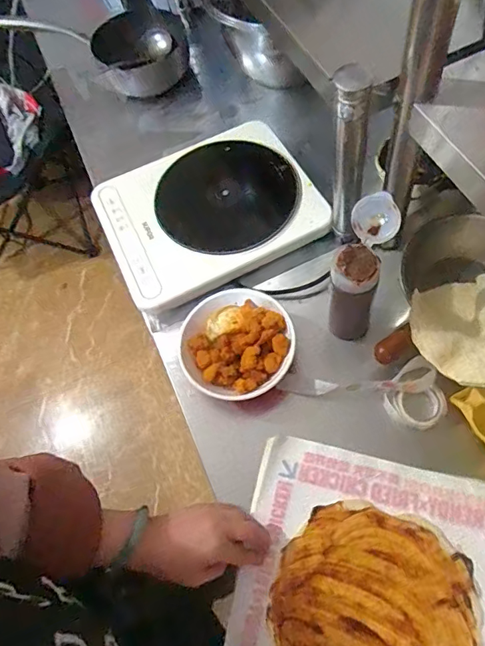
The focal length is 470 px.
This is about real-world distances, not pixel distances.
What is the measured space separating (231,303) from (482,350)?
0.996 feet

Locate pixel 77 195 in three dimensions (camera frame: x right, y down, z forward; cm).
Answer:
(-50.9, -40.3, 147.1)

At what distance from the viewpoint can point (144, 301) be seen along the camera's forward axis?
0.64 metres

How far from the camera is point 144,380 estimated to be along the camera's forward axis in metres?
1.39

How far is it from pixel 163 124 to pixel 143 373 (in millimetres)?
748

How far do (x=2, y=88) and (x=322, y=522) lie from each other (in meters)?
1.46

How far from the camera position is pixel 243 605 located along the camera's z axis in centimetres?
50.5

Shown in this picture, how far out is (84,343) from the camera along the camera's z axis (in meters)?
1.48

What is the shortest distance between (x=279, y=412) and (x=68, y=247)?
4.052 feet

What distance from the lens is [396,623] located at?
47.6 cm

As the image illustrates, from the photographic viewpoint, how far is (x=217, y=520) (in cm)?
49.2

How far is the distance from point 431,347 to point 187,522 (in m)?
0.32

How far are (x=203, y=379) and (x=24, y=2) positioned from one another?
1058 mm

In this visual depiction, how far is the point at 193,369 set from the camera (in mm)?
577

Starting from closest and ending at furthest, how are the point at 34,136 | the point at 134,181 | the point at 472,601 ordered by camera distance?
the point at 472,601 < the point at 134,181 < the point at 34,136

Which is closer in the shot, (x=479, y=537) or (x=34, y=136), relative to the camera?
(x=479, y=537)

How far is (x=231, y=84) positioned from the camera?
0.87 m

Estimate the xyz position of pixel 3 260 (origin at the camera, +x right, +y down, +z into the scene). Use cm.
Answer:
(-80.7, -21.8, 164.5)

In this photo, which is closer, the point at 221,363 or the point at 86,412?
the point at 221,363

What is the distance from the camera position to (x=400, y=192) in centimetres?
54.6

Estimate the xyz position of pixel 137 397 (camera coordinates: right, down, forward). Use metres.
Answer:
(-0.294, 0.207, 1.377)

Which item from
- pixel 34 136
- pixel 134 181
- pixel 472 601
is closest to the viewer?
pixel 472 601

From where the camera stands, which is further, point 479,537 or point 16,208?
point 16,208
